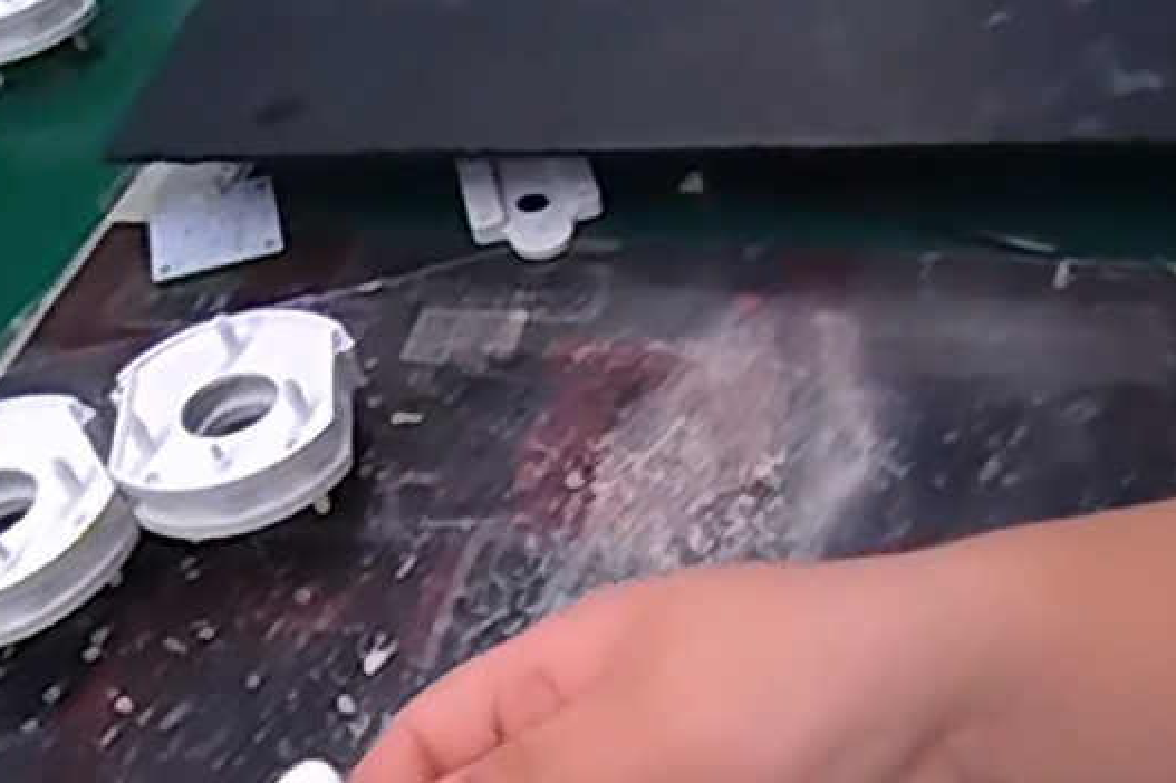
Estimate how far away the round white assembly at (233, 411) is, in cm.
39.8
